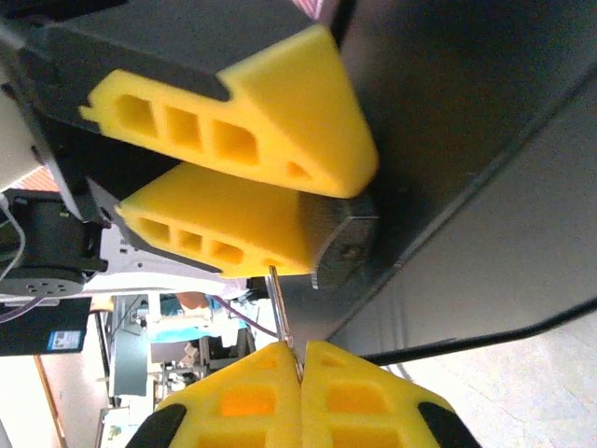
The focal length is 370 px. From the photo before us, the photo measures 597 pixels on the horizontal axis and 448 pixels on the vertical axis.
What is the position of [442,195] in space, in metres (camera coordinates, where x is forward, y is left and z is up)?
(0.070, -0.029, 0.006)

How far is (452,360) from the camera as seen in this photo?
31.3 cm

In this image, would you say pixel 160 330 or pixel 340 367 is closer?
pixel 340 367

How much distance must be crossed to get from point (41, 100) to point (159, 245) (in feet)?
0.17

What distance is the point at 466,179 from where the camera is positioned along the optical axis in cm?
6.4

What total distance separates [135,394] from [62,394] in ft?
11.13

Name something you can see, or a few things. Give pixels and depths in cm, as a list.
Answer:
- speckled black padlock (338,241): 8.8 cm

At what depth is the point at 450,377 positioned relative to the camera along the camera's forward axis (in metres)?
0.32

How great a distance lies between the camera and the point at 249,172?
8.4 centimetres

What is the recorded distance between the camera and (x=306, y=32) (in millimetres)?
81

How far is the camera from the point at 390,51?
0.269 ft

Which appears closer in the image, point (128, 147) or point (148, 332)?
point (128, 147)

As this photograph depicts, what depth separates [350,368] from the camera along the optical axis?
76 mm

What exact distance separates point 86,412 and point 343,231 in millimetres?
4447

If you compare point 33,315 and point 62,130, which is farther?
point 33,315

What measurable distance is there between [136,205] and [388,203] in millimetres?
73

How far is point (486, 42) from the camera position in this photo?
0.06 metres

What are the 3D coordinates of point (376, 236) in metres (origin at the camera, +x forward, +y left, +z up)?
(0.092, -0.021, -0.003)
